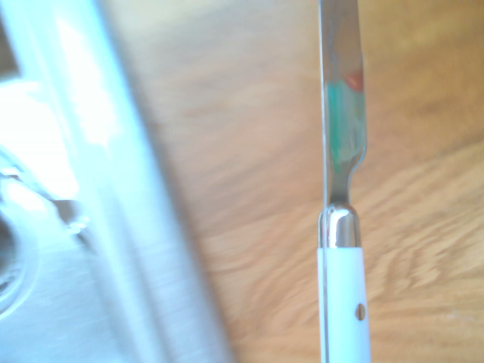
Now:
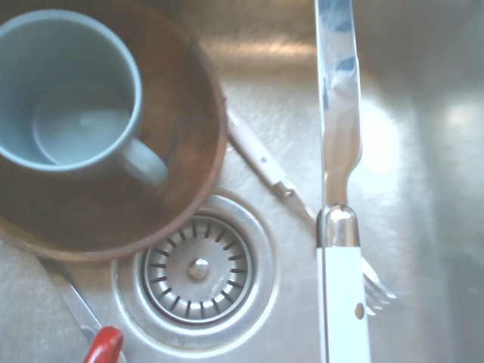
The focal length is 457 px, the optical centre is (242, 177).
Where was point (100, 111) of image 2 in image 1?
out of view
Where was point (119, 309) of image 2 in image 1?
out of view
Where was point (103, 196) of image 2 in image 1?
out of view
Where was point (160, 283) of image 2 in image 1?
out of view
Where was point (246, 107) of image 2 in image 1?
out of view
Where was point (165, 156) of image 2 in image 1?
out of view
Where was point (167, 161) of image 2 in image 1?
out of view
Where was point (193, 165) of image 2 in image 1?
out of view
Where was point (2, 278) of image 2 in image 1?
out of view
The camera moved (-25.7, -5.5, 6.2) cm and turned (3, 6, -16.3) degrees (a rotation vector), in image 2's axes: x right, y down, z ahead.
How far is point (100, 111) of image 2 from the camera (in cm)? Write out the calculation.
Match in image 1: out of view, so can't triangulate
Estimated depth ~ 31.7 cm
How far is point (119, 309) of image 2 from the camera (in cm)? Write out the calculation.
Match in image 1: out of view, so can't triangulate
Estimated depth ~ 31.7 cm
